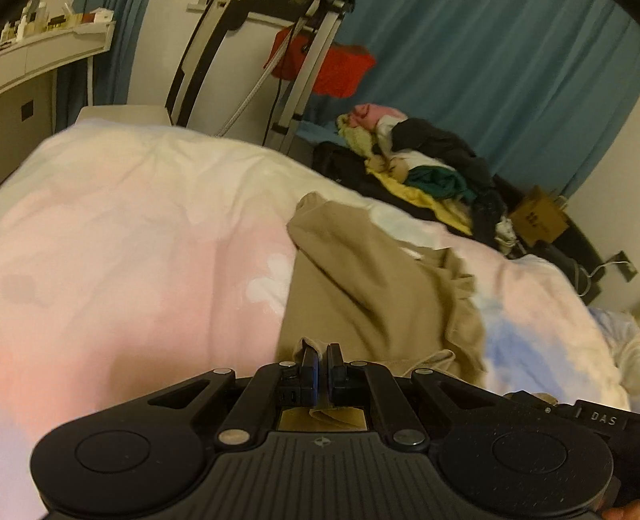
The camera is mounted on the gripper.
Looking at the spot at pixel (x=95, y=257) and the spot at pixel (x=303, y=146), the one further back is the spot at pixel (x=303, y=146).
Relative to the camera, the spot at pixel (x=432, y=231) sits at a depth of 19.4 inches.
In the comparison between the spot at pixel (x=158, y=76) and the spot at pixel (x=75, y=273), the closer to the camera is the spot at pixel (x=75, y=273).
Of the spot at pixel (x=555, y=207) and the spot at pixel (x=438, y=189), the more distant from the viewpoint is the spot at pixel (x=555, y=207).
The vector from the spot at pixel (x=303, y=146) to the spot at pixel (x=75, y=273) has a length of 40.8 inches.
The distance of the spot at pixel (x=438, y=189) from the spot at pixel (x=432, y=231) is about 24.6 inches.
